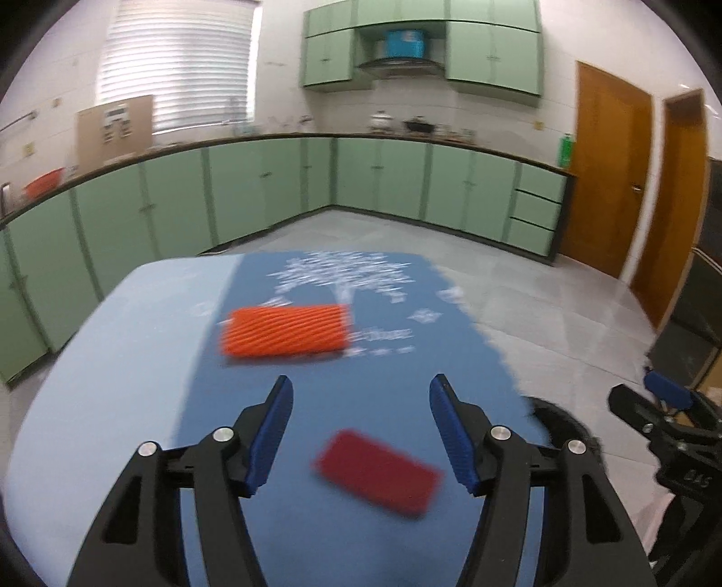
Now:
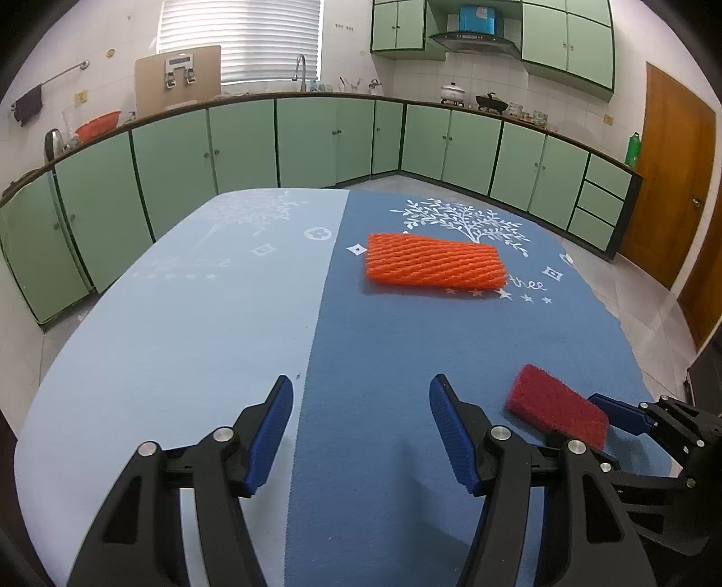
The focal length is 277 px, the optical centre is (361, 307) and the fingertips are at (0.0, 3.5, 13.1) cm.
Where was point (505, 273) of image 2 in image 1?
[349, 333]
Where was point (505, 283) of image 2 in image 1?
[351, 341]
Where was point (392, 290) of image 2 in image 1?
[245, 361]
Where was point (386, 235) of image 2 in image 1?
[244, 311]
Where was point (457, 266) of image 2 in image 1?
[301, 333]
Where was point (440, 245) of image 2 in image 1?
[288, 315]
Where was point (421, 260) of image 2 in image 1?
[269, 331]
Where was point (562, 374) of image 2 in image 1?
[388, 433]
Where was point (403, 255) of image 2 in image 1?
[254, 329]
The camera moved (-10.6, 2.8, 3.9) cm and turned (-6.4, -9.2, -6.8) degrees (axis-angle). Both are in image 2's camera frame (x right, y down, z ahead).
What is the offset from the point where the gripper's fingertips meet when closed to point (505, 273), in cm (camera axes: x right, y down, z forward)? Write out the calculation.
In image 1: (349, 333)
Lens distortion: too large to triangulate
Estimated depth ≈ 23.8 cm
Right of the camera ≈ 13.8 cm
Down from the camera ≈ -3.2 cm
Offset = (right, down, depth) - fingertips = (13.8, -3.2, 23.8) - (0.0, 3.5, 13.1) = (13.8, -6.7, 10.7) cm
Between the fingers? no
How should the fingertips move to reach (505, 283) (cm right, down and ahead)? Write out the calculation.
In image 1: (351, 341)
Lens distortion: too large to triangulate
Estimated depth ≈ 24.2 cm
Right of the camera ≈ 13.9 cm
Down from the camera ≈ -2.3 cm
Offset = (right, down, depth) - fingertips = (13.9, -2.3, 24.2) - (0.0, 3.5, 13.1) = (13.9, -5.8, 11.1) cm
Between the fingers? no
